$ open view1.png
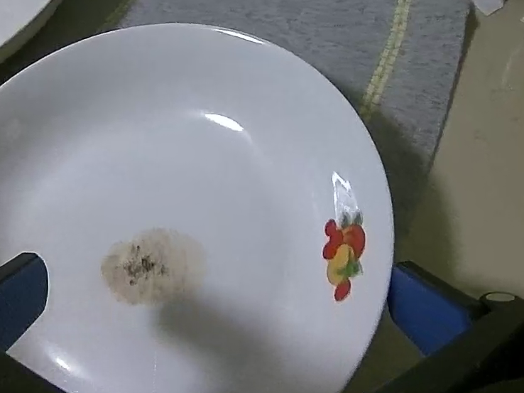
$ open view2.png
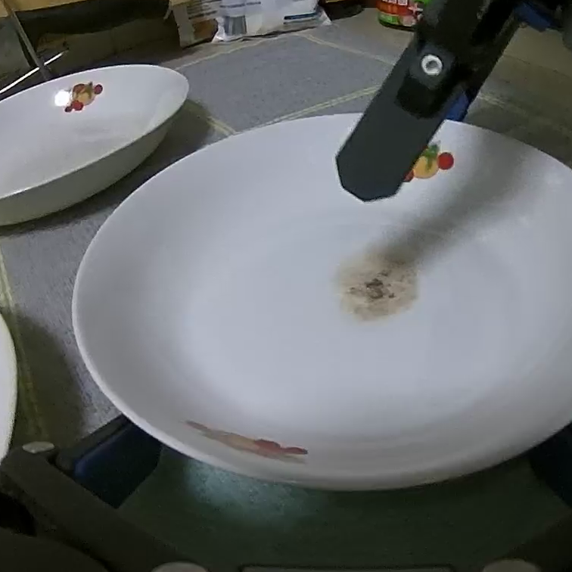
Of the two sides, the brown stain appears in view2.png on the right.
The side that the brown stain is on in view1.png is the left.
